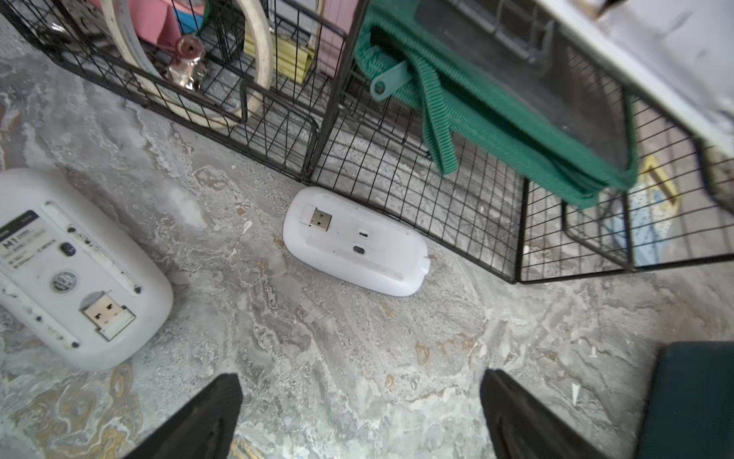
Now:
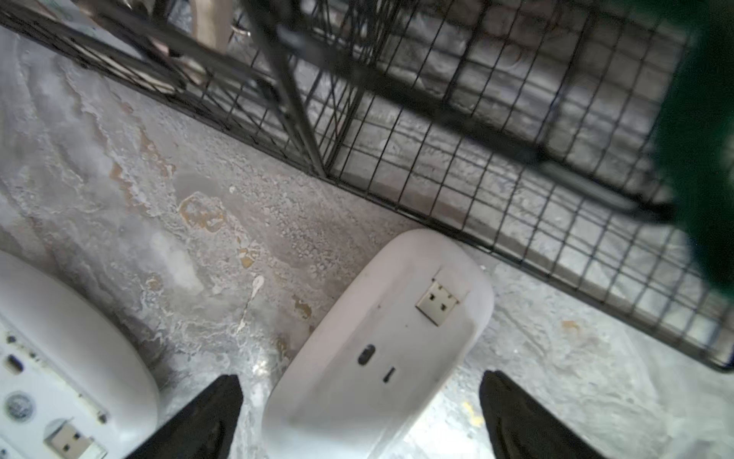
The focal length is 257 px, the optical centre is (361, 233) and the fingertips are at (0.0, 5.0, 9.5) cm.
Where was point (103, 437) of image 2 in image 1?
[134, 305]
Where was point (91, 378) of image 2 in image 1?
[131, 263]
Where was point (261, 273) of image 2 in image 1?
[250, 219]
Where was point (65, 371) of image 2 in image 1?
[111, 255]
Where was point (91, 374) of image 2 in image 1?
[131, 261]
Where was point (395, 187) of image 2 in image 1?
[347, 190]
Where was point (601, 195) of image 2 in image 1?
[445, 196]
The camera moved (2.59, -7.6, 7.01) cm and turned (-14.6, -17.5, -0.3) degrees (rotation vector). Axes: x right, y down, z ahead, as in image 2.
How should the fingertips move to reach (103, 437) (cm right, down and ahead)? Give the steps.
Same point in image 1: (134, 305)
Lens distortion: small
Corrected for the turn = (134, 305) rotated by (14.6, 17.5, 0.3) degrees = (251, 230)
Shift in y = 230 - 437 = -207 px
Pixels from centre = 230 - 233 = -3 px
Depth = (focal length * move down - pixels from centre * move ahead) / shift = (257 * (-7.6) - (-3) * 7.01) / (-207) = (-1953.2 - (-21.03)) / (-207) = -1932.17 / (-207) = 9.3 cm
Right of the camera: about -9.4 cm
Down from the camera: about 6.9 cm
From the fingertips = (right, down, depth) - fingertips = (-9.4, 6.9, 9.3) - (0.0, 5.0, 9.5) = (-9.4, 1.9, -0.2) cm
Between the fingers? no
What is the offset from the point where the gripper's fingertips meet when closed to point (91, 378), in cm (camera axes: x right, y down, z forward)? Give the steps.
Same point in image 1: (131, 263)
Lens distortion: small
Corrected for the turn = (131, 263) rotated by (14.6, 17.5, 0.3) degrees = (244, 196)
Shift in y = 196 - 378 = -182 px
Pixels from centre = 196 - 233 = -37 px
Depth = (focal length * move down - pixels from centre * move ahead) / shift = (257 * (-7.6) - (-37) * 7.01) / (-182) = (-1953.2 - (-259.37)) / (-182) = -1693.83 / (-182) = 9.3 cm
Right of the camera: about -9.8 cm
Down from the camera: about 4.9 cm
From the fingertips = (right, down, depth) - fingertips = (-9.8, 4.9, 9.3) - (0.0, 5.0, 9.5) = (-9.8, -0.1, -0.2) cm
Between the fingers? no
